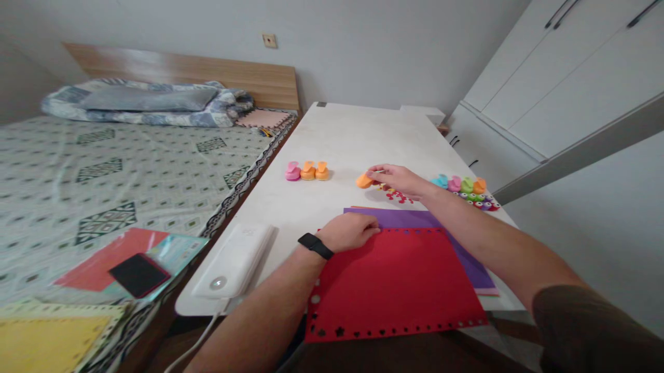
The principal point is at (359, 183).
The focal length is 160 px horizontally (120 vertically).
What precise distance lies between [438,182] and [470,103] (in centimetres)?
141.4

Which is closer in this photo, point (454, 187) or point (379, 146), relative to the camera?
point (454, 187)

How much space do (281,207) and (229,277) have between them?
188 mm

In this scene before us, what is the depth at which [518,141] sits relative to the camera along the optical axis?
95.4cm

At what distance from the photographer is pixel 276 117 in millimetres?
1299

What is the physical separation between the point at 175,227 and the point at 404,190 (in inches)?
35.49

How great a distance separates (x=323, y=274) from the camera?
0.294 metres

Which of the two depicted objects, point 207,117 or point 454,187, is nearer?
point 454,187

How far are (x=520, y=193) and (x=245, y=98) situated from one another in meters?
2.278

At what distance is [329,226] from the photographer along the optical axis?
11.43 inches

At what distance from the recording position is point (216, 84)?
1.282 metres

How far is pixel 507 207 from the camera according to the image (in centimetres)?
74.2

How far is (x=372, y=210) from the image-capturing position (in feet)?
1.379

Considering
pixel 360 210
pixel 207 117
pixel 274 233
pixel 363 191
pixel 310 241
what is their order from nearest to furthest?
pixel 310 241 < pixel 274 233 < pixel 360 210 < pixel 363 191 < pixel 207 117

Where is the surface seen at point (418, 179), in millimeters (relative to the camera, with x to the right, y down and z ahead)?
(116, -11, 317)

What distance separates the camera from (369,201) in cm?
44.0

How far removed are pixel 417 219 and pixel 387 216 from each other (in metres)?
0.077

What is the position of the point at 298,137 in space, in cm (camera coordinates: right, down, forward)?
(-24.0, -23.8, 62.6)

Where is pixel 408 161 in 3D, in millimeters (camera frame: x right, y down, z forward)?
(180, -111, 599)

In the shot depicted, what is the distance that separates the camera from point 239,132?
1138 mm

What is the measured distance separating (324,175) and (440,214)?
1.070ft

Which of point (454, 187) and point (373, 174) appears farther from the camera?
point (454, 187)

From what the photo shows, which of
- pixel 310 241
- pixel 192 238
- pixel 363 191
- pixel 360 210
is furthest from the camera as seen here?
pixel 192 238
